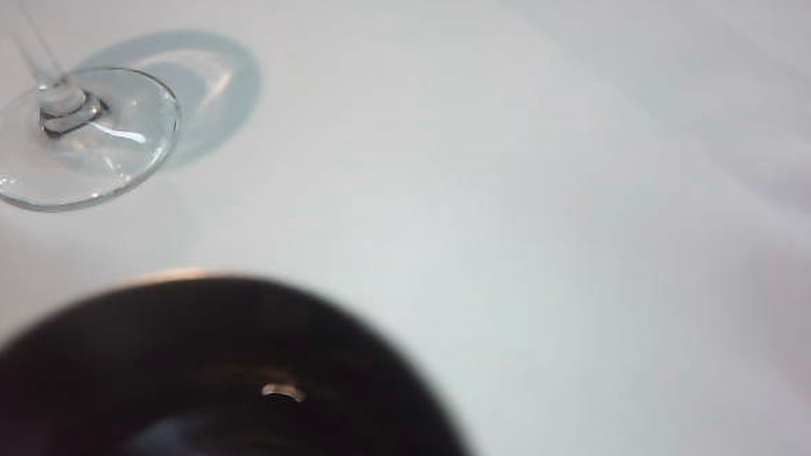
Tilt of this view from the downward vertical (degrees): 36
